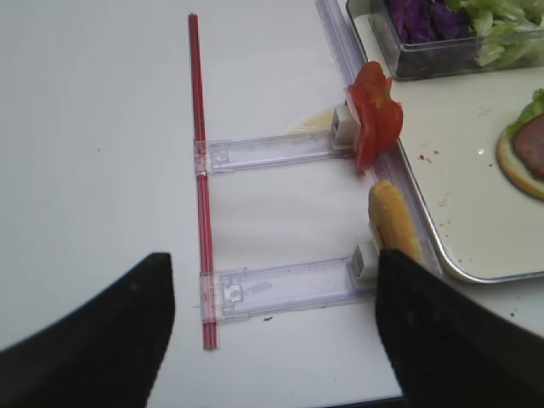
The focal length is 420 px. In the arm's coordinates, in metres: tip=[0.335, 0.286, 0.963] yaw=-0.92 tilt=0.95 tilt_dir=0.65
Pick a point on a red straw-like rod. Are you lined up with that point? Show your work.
Red straw-like rod: pixel (205, 227)
Spot straight below the gripper: (273, 385)
Offset right in the picture ~ -0.058 m
Offset up in the picture ~ 0.123 m
Picture right, in the arm's axes = (cos(yaw), sin(yaw)) = (cos(-0.92), sin(-0.92)) = (0.606, -0.796)
Picture up, in the arm's axes = (-sin(yaw), cos(yaw)) = (0.796, 0.606)
Move = offset right * picture right + offset up * picture up = -0.058 * (0.606, -0.796) + 0.123 * (0.796, 0.606) = (0.063, 0.121) m
New position = tip + move = (0.335, 0.286) + (0.063, 0.121) = (0.398, 0.407) m
Distance to move = sqrt(0.063**2 + 0.121**2) = 0.136 m
Lined up (within 0.02 m)? 0.136 >= 0.02, so no
